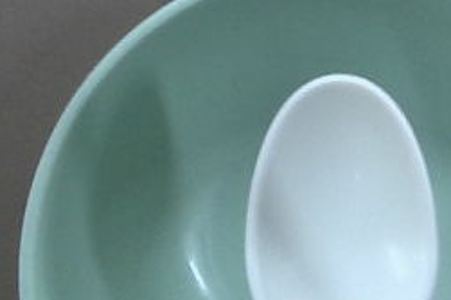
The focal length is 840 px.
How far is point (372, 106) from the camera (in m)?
0.19
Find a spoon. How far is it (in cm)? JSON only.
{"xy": [342, 211], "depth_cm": 17.7}
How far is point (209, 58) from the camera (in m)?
0.21
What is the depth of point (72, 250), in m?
0.19
